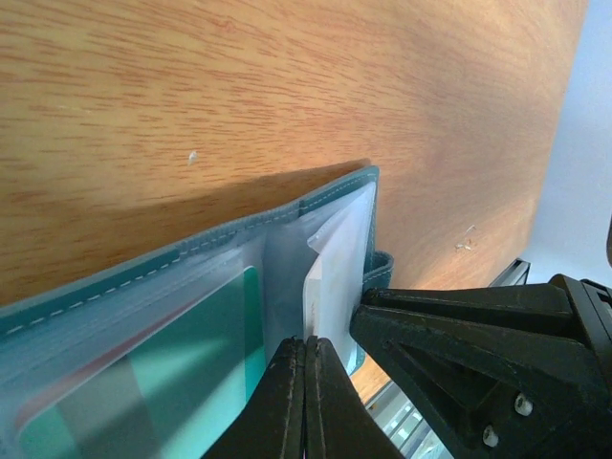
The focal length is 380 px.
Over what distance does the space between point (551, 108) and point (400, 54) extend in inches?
16.83

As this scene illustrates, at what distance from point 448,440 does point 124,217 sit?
0.142m

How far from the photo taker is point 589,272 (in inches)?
23.55

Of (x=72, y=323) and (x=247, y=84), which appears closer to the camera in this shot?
(x=72, y=323)

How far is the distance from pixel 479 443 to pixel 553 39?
1.374ft

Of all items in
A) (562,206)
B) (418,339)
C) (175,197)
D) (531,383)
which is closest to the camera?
(175,197)

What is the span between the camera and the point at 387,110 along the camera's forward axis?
0.525ft

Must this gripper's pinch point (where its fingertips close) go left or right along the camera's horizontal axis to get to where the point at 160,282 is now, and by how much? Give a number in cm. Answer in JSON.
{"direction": "left", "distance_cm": 3.1}

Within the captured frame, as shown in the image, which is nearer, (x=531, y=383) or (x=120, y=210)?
(x=120, y=210)

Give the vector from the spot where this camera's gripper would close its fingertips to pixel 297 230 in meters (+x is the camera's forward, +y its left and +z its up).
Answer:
(0.012, 0.002, 0.033)

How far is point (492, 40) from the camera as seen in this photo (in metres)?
0.245

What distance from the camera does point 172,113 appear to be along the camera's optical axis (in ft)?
0.281

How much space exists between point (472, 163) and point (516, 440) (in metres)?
0.193

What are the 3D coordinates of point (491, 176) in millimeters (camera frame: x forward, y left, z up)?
(317, -160, 43)

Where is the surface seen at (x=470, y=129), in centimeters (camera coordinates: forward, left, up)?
(24.9, -11.3, 6.5)

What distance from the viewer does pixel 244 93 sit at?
0.100 meters

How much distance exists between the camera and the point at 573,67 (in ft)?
1.756

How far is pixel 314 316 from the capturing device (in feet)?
0.361

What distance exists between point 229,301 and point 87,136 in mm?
49

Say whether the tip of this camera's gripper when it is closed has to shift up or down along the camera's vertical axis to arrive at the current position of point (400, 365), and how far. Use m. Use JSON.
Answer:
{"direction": "down", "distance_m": 0.022}

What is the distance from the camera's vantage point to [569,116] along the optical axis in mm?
559

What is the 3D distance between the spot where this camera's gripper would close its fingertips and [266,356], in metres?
0.022

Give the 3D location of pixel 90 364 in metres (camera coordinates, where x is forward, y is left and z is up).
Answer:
(0.070, 0.040, -0.026)

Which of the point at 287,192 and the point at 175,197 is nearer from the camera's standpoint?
the point at 175,197

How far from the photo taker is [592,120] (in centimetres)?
54.7

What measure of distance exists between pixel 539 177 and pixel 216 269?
57.2 centimetres

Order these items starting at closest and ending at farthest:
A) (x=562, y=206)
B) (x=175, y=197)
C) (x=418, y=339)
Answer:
1. (x=175, y=197)
2. (x=418, y=339)
3. (x=562, y=206)
